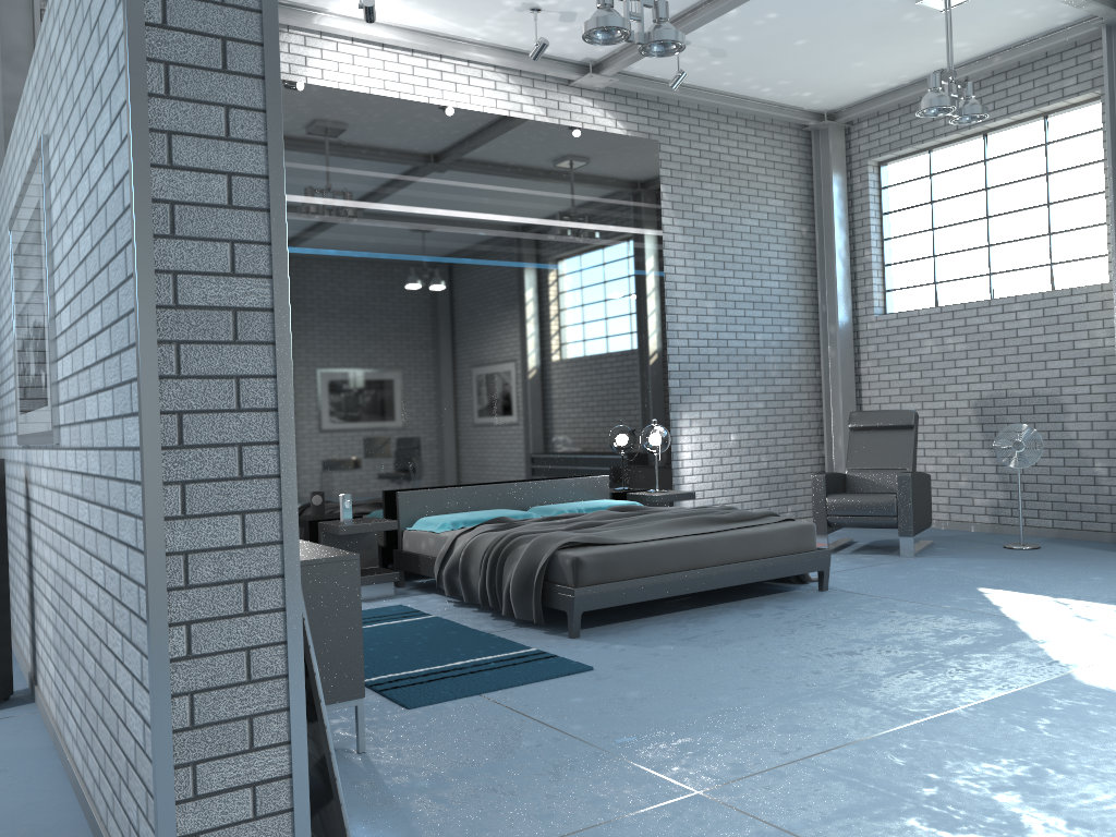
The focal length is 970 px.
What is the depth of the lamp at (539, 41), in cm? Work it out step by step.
Opposite edges: (538, 6), (537, 60)
True size ≈ 38.1 cm
Size in pixels = √((538 - 537)² + (60 - 6)²) = 54 px
Distance = focal length · true size / size in pixels = 970 · 38.1 / 54 = 684.4 cm
